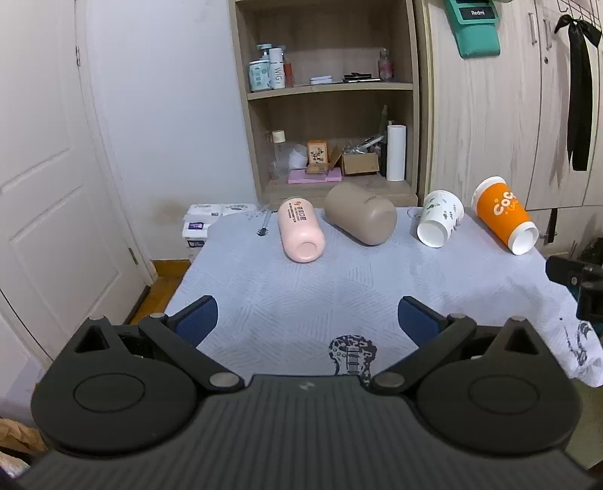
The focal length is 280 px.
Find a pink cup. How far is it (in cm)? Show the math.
Location: (301, 233)
Opposite edges: (280, 235), (319, 225)
Apparent size = √((319 − 280)² + (235 − 225)²) = 40 px
Real size ≈ 5.7 cm
Distance from the camera = focal length × real size ÷ apparent size = 280 × 5.7 ÷ 40 = 39.9 cm
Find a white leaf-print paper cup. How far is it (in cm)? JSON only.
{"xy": [440, 223], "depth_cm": 38.7}
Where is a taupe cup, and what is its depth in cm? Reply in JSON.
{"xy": [360, 218], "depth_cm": 41.1}
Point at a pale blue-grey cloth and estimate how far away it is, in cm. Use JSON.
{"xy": [301, 294], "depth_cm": 36.1}
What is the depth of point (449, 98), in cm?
60.3
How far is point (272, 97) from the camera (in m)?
0.952
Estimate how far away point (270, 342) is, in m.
0.297
